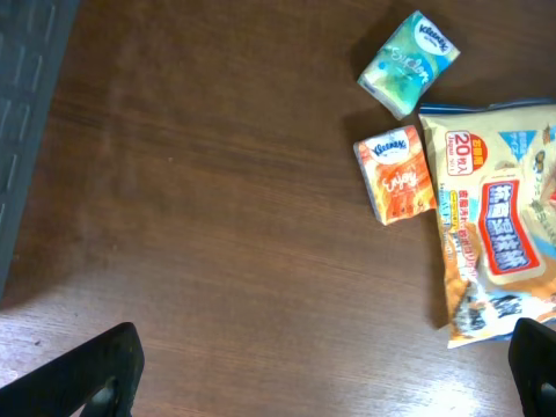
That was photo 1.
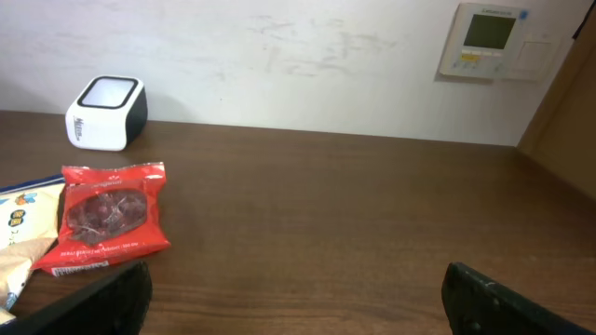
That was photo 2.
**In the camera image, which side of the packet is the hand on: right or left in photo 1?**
left

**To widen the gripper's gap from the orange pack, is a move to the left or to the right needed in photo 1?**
left

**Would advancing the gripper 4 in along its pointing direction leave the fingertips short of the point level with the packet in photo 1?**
yes

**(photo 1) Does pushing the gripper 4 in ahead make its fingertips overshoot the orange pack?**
no

